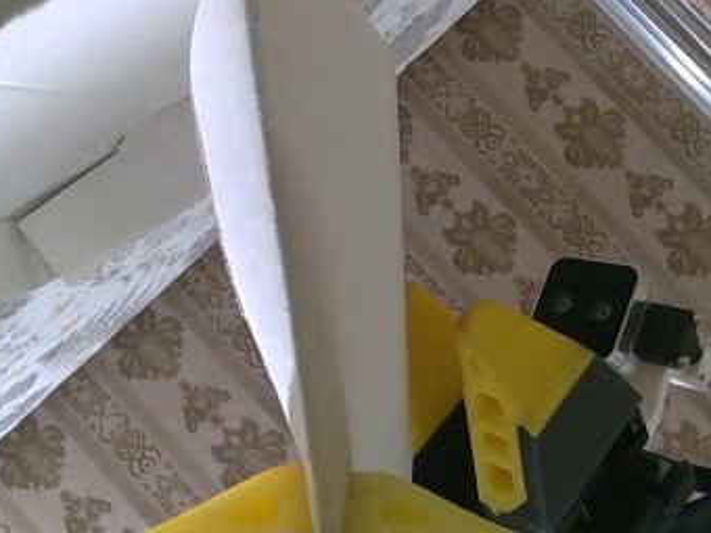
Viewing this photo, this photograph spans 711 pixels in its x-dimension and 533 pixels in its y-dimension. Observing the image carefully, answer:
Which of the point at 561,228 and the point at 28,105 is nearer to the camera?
the point at 28,105

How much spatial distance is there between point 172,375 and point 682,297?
460 mm

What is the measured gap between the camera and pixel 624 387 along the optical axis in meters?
0.266

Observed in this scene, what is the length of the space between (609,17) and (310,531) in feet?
2.515

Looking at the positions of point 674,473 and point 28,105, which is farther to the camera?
point 674,473

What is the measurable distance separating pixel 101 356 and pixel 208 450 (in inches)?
4.88

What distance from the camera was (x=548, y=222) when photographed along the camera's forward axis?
744 mm

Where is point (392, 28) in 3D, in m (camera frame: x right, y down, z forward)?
(0.023, -0.150, 0.506)

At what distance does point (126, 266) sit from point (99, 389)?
0.263 meters

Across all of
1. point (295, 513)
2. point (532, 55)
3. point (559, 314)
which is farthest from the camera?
point (532, 55)

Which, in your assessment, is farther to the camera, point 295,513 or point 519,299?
point 519,299

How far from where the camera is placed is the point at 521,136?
0.748 meters

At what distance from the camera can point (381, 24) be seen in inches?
18.57

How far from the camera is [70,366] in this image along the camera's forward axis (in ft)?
2.042

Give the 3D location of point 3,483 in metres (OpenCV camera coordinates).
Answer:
(-0.306, 0.188, 0.704)

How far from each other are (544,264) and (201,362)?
1.041 ft

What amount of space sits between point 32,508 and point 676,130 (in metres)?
0.668

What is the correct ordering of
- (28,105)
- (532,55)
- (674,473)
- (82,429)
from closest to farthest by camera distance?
(28,105), (674,473), (82,429), (532,55)

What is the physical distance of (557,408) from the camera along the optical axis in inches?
9.59

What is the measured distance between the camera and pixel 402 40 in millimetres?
569

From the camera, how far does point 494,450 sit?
25.3 cm

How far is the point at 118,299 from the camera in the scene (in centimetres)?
55.3

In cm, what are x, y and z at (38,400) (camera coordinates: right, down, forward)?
(-25.2, 10.6, 64.2)
